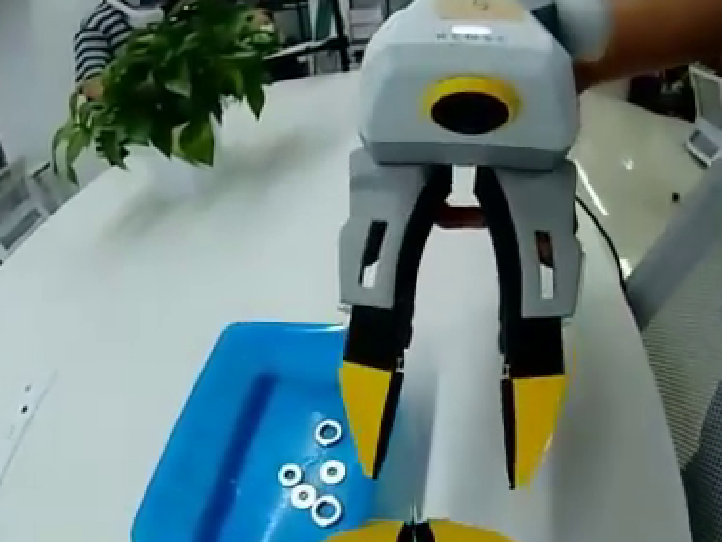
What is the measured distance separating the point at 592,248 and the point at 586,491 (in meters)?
0.270

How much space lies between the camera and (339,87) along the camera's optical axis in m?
1.291

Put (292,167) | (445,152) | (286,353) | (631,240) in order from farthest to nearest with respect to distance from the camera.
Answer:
(631,240), (292,167), (286,353), (445,152)

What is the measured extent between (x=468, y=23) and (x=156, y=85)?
52.0 cm

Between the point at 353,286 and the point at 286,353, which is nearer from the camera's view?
the point at 353,286

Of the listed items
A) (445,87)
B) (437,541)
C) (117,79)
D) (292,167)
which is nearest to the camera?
(437,541)

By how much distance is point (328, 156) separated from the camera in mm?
686

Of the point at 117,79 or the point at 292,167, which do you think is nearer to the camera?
the point at 117,79

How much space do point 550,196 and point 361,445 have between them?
0.125 metres

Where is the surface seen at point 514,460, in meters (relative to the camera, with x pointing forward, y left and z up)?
(0.135, -0.058, -0.072)

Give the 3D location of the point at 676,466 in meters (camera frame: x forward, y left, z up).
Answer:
(0.178, -0.202, -0.119)

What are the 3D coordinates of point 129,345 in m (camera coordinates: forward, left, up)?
(0.362, 0.240, -0.065)

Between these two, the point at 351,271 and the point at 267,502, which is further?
the point at 267,502

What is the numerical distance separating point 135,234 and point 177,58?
0.280 m

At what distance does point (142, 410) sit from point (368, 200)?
0.266m

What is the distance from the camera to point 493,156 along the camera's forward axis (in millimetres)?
139

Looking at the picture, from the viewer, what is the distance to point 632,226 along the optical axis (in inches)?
68.63

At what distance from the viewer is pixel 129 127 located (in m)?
0.493

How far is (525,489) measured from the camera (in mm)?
196

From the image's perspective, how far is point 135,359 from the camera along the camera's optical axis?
0.343 meters

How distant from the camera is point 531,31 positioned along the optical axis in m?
0.090

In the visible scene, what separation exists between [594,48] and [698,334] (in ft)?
0.882

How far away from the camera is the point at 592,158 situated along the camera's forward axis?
8.276ft
